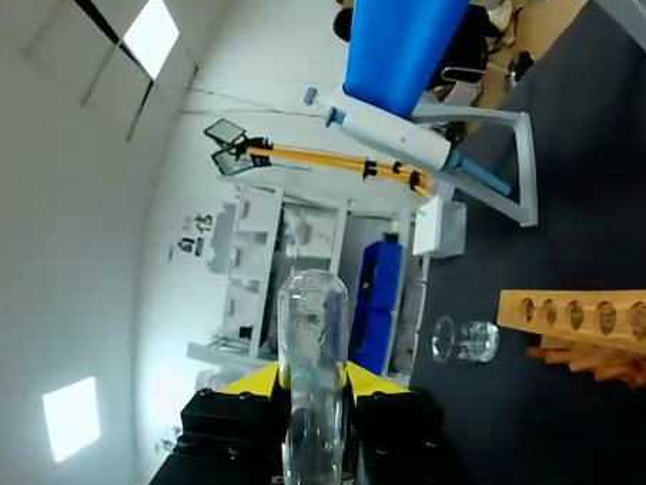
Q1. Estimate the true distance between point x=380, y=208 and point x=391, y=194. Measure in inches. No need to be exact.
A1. 7in

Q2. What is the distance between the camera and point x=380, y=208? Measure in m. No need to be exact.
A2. 2.34m

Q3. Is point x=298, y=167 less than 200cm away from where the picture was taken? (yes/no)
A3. No

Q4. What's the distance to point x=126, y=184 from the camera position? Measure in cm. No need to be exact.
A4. 200cm

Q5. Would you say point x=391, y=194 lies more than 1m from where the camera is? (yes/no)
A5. Yes

